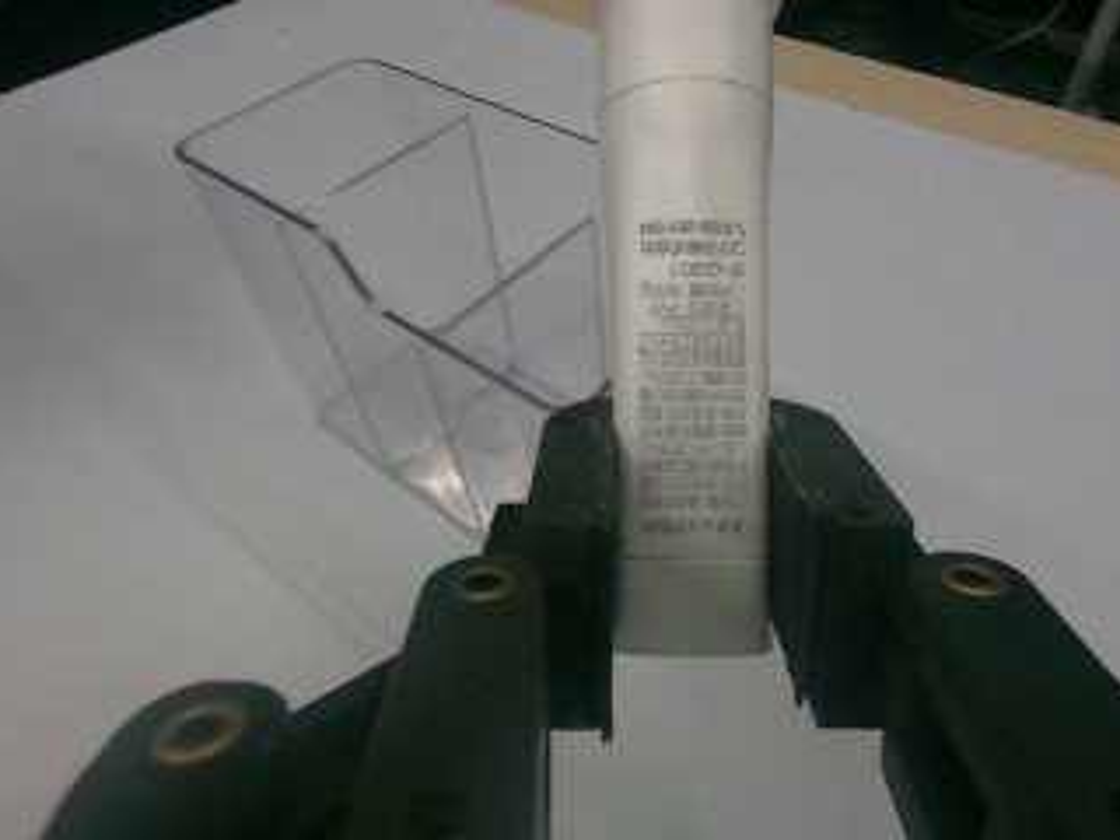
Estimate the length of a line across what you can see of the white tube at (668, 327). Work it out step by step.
Physical size ≈ 1.6 cm
Edge pixels: (610, 327), (764, 327)
Size in pixels = 764 - 610 = 154 px
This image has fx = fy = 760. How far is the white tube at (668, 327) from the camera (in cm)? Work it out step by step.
Distance = focal length · physical size / size in pixels = 760 · 1.6 / 154 = 7.9 cm
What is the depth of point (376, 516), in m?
0.231
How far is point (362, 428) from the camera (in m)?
0.223
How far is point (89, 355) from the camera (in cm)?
28.4
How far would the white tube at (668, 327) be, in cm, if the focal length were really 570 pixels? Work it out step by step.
Distance = focal length · physical size / size in pixels = 570 · 1.6 / 154 = 5.9 cm
